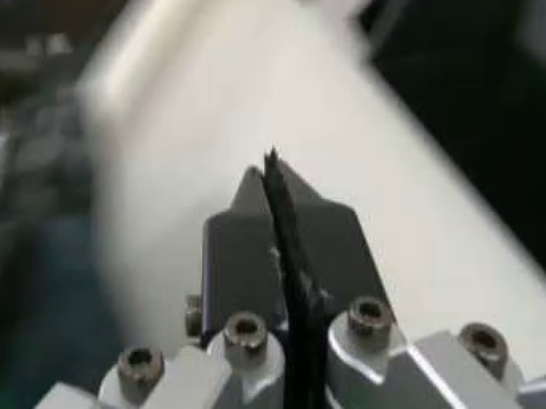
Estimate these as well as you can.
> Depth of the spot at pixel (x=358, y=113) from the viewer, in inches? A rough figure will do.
Depth: 8 inches.
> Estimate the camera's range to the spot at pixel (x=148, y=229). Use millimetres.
148 millimetres, roughly.
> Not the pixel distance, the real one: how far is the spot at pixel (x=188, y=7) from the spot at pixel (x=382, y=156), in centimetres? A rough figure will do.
Just about 9 centimetres.
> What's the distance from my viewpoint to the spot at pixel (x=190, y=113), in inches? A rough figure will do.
I'd say 6 inches.
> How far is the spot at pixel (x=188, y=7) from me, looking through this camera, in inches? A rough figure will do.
Roughly 6 inches from the viewpoint.
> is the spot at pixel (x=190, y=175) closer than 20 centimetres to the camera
Yes
